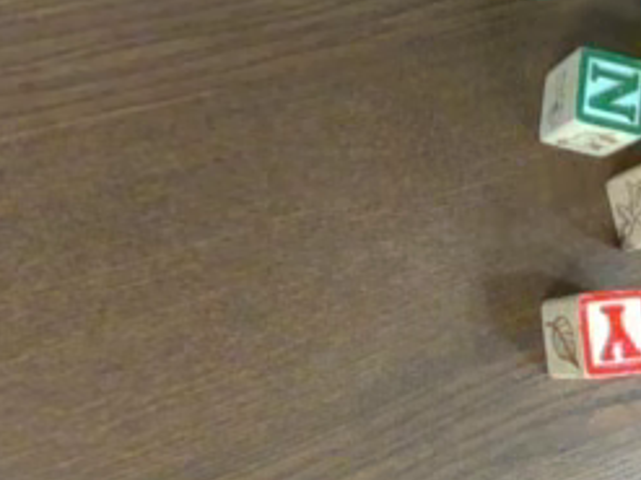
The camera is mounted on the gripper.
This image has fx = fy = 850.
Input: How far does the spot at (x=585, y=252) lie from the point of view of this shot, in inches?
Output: ~13.2 in.
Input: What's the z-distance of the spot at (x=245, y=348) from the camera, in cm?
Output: ~30.6 cm.
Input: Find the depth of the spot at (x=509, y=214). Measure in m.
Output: ~0.332 m.
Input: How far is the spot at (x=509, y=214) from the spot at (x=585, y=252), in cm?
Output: ~3.5 cm.
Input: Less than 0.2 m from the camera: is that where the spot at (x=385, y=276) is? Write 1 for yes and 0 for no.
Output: 0
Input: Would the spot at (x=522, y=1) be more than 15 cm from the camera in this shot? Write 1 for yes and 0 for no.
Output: 1
